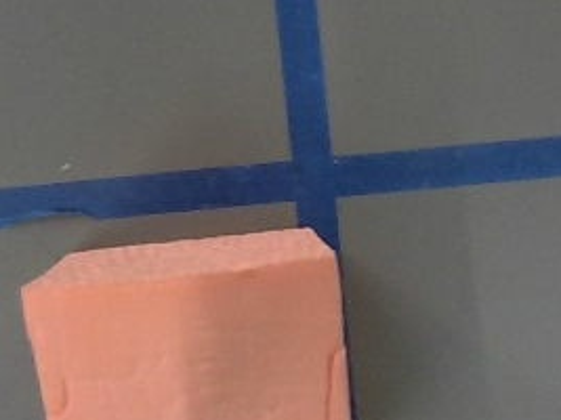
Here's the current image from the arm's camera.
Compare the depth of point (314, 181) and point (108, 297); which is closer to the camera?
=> point (108, 297)
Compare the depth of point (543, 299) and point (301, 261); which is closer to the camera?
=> point (301, 261)
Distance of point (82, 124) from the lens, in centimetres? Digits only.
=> 23.1
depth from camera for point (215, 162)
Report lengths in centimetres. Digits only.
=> 23.3
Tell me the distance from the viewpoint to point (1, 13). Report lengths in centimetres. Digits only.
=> 22.8
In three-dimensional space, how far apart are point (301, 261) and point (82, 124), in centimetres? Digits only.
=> 7.9
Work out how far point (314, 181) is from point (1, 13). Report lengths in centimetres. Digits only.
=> 8.3
